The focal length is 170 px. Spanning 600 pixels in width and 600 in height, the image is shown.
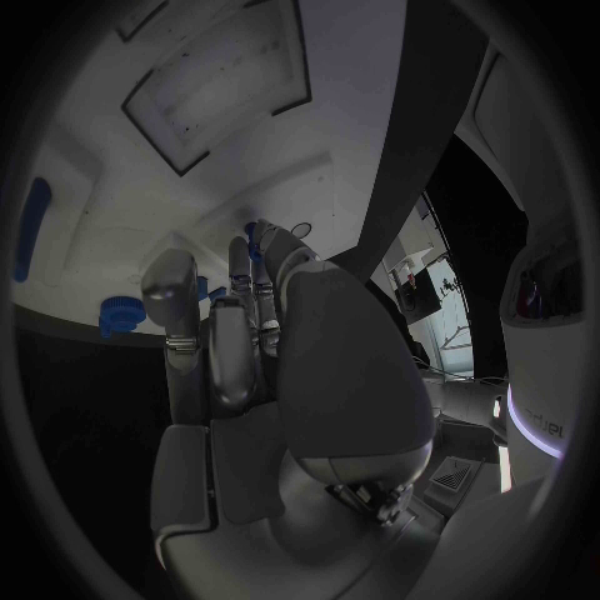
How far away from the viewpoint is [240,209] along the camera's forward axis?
0.359 ft

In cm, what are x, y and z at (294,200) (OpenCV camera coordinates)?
(-0.1, -6.1, 12.1)

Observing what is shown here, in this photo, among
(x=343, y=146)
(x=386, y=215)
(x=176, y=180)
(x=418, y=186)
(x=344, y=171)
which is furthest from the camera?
(x=386, y=215)

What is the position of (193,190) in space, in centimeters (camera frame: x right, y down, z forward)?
(-6.4, -5.5, 8.6)

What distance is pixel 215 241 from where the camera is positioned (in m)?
0.128

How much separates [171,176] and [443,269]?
316.9 centimetres

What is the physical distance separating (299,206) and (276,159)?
0.042 meters

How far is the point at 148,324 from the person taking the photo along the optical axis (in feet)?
0.675

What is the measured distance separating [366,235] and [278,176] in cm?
17.9

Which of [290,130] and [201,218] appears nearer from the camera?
[290,130]

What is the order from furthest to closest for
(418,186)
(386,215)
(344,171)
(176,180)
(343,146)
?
(386,215)
(418,186)
(344,171)
(343,146)
(176,180)

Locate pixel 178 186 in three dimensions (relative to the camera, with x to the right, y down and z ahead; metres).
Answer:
(-0.071, -0.055, 0.078)

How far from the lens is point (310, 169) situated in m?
0.101

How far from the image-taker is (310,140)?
0.086 meters

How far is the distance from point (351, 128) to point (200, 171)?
0.097 metres

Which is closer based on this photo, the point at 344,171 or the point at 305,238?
the point at 344,171

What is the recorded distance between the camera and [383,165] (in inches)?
4.75

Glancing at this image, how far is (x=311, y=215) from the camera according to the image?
0.144 meters

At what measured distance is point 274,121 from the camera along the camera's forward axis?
7.0cm

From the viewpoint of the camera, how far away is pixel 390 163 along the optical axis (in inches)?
4.72

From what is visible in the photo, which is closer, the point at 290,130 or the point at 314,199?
the point at 290,130

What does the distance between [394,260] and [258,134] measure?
5.439 feet

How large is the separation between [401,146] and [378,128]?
0.039 meters
